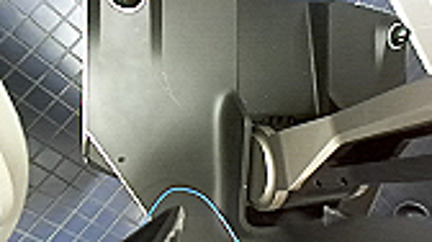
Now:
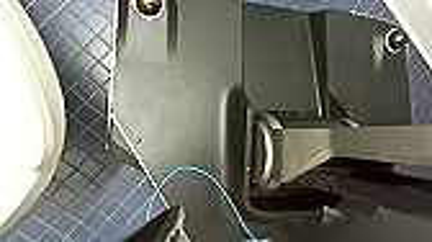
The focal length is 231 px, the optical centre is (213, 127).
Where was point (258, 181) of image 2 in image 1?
[256, 201]
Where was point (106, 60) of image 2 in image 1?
[77, 48]
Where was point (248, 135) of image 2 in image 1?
[245, 150]
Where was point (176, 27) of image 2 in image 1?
[160, 21]
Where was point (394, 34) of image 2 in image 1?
[397, 29]
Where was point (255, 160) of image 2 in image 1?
[253, 178]
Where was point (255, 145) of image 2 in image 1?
[253, 161]
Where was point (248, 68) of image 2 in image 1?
[242, 67]
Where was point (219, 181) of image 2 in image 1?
[213, 198]
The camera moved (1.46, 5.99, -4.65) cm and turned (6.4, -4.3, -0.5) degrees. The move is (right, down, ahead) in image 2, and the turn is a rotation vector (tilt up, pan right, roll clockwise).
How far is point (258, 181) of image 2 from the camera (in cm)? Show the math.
In image 1: (256, 201)
Lens distortion: small
Without the rotation = (256, 201) rotated by (-6.4, 4.3, 0.5) degrees = (276, 233)
Parallax in y = 233 - 181 = 52 px
Pixels from centre = 233 - 127 = 106 px
Depth = (focal length * move down - pixels from centre * move ahead) / parallax = (231 * 5.99 - 106 * (-4.65)) / 52 = (1383.69 - (-492.9)) / 52 = 1876.59 / 52 = 36.1 cm
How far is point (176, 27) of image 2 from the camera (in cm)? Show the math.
In image 1: (160, 21)
Lens distortion: small
Without the rotation = (160, 21) rotated by (-6.4, 4.3, 0.5) degrees = (181, 52)
Parallax in y = 52 - 27 = 25 px
Pixels from centre = 52 - 127 = -75 px
Depth = (focal length * move down - pixels from centre * move ahead) / parallax = (231 * 5.99 - (-75) * (-4.65)) / 25 = (1383.69 - 348.75) / 25 = 1034.94 / 25 = 41.4 cm
